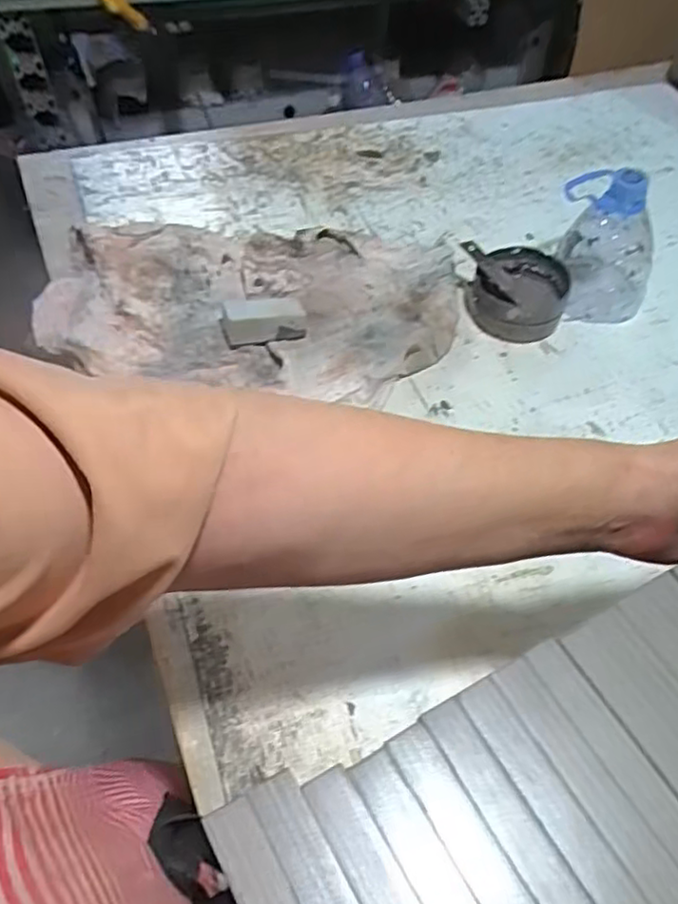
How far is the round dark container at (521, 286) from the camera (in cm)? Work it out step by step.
Edges: (464, 291), (570, 291)
Actual size ≈ 10.3 cm
Size in pixels = 570 - 464 = 106 px
Focal length ≈ 660 px
Depth = focal length · actual size / size in pixels = 660 · 10.3 / 106 = 64.1 cm
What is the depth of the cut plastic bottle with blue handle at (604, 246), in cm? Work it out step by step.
Edges: (604, 170), (604, 324)
Actual size ≈ 14.6 cm
Size in pixels = 324 - 170 = 154 px
Depth = focal length · actual size / size in pixels = 660 · 14.6 / 154 = 62.6 cm
